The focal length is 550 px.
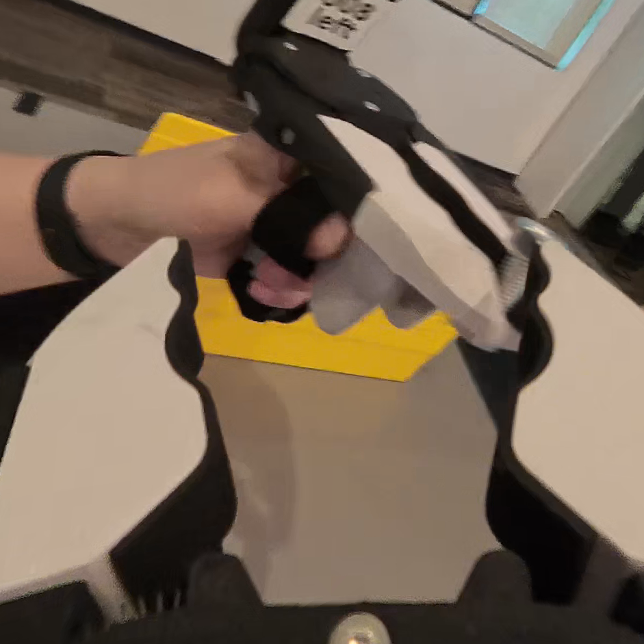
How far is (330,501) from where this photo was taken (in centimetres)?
43.3

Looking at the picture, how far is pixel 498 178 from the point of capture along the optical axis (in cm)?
353.3

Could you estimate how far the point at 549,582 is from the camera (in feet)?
0.238

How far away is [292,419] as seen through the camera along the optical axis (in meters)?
0.469

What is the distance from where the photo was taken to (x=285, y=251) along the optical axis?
19.1 cm

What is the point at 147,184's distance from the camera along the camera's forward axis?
0.239 metres

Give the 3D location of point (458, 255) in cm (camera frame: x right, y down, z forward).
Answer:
(4.1, -2.1, 15.7)

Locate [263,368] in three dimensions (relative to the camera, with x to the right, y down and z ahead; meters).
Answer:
(-0.047, 0.035, 0.493)

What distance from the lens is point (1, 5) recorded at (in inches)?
87.37

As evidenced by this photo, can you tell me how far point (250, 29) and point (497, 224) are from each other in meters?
0.132

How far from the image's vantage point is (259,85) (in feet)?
0.602

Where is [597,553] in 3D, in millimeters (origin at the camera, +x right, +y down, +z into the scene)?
(32, 26, 63)

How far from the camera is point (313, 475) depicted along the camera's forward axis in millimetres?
443
